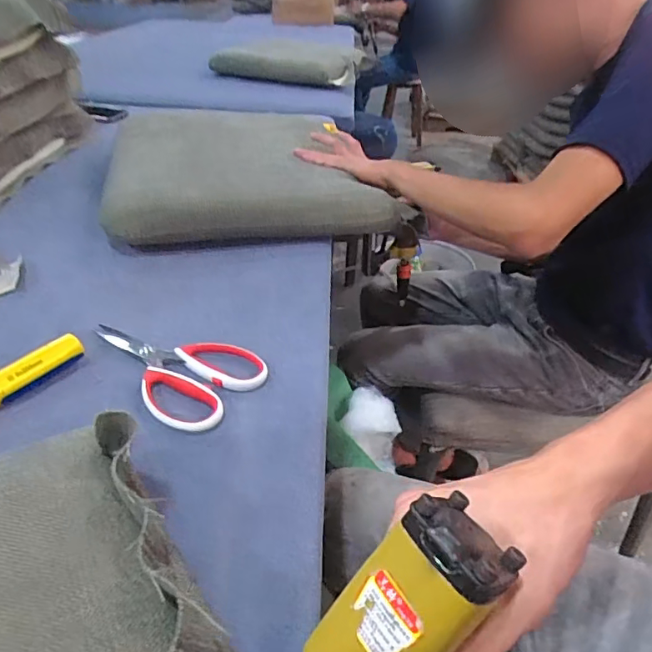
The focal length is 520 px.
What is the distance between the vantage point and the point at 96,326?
53.9cm

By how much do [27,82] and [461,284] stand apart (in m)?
0.881

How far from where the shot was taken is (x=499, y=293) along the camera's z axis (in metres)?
1.016

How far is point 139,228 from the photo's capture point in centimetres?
64.7

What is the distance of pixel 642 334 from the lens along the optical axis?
82.5 centimetres

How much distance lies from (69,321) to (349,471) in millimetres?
347

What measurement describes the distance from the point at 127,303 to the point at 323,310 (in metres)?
0.215

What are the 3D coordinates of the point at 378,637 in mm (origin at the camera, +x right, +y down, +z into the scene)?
(20, 121, 200)

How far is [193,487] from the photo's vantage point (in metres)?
0.391

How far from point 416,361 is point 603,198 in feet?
1.352

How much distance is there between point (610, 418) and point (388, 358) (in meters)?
0.640

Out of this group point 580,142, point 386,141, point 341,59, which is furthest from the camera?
point 386,141

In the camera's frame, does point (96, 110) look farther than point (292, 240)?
Yes

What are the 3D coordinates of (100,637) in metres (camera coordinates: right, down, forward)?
(-0.111, 0.153, 0.254)

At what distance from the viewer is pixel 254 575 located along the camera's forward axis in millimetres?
338

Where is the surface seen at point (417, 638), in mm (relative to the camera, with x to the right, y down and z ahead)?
(34, 116, 192)

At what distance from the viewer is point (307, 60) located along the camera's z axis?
5.157 feet

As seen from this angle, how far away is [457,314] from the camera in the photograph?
106.3 cm

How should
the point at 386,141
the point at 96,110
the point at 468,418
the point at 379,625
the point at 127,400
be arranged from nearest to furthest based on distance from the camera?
the point at 379,625 < the point at 127,400 < the point at 468,418 < the point at 96,110 < the point at 386,141

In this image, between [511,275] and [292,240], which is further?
[511,275]

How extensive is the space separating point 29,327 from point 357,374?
0.562 m

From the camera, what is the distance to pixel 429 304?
1.073m

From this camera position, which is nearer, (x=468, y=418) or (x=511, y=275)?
(x=468, y=418)
